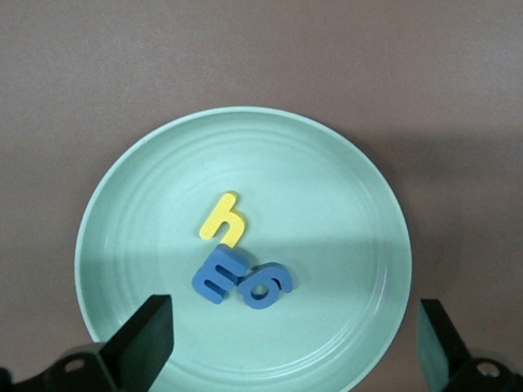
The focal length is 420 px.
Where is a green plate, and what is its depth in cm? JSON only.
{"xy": [322, 211], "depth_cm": 27.0}
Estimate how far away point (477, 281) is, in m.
0.29
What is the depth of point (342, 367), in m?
0.27
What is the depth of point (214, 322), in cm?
27.4
